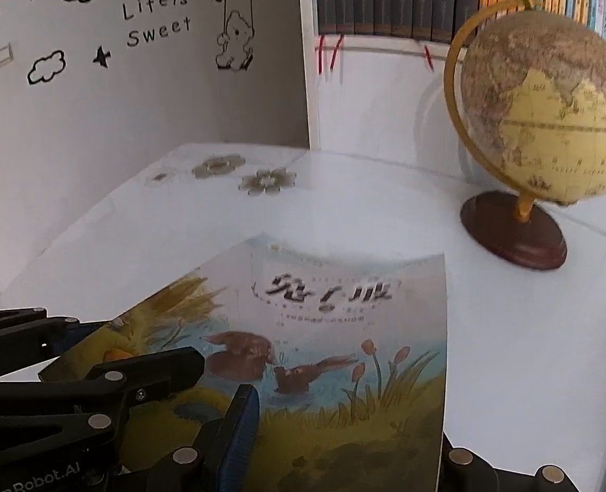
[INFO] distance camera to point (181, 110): 1538 mm.
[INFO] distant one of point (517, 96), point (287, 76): Point (287, 76).
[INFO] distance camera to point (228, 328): 168 mm.
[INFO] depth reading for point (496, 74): 193 mm.
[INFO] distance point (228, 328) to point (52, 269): 347 mm.
